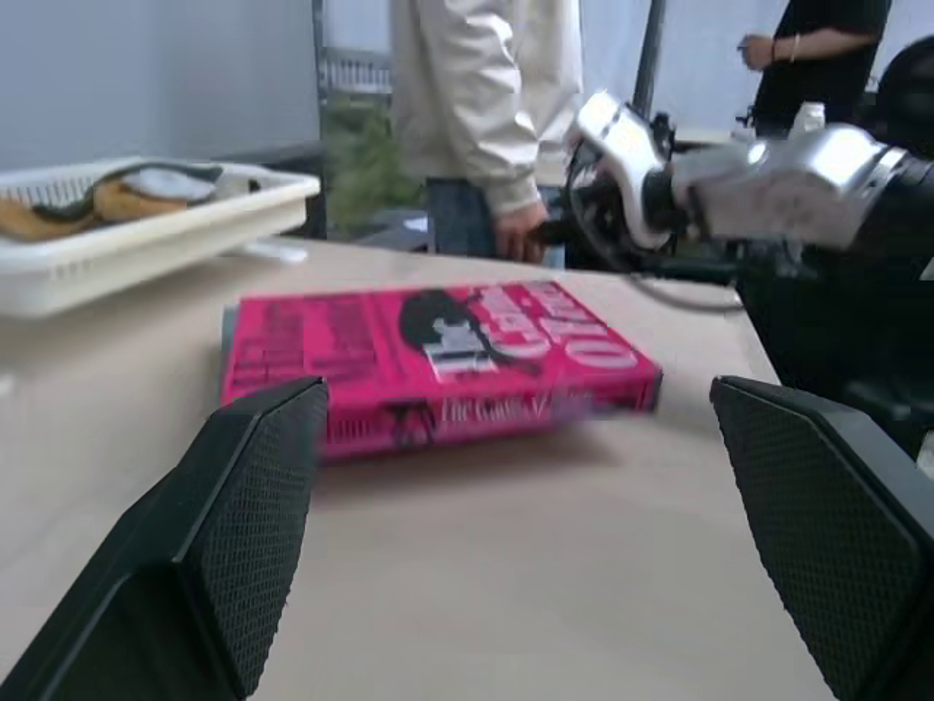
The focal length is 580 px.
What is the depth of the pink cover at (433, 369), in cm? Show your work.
Real span ~ 22.6 cm
Opposite edges: (225, 382), (645, 357)
Apparent span = sqrt((645 - 225)**2 + (382 - 357)**2) = 421 px
Depth = focal length * real span / apparent span = 580 * 22.6 / 421 = 31.1 cm
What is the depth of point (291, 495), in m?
0.084
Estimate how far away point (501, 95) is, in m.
0.820
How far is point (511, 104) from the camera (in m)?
0.824
